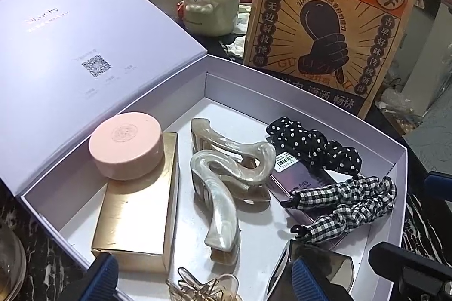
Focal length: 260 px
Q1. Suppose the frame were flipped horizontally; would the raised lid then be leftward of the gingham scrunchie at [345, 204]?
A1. no

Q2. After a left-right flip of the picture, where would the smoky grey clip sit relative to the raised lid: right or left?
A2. left

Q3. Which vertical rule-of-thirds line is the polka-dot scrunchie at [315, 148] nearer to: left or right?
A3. right

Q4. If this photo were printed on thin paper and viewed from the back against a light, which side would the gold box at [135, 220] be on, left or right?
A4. right

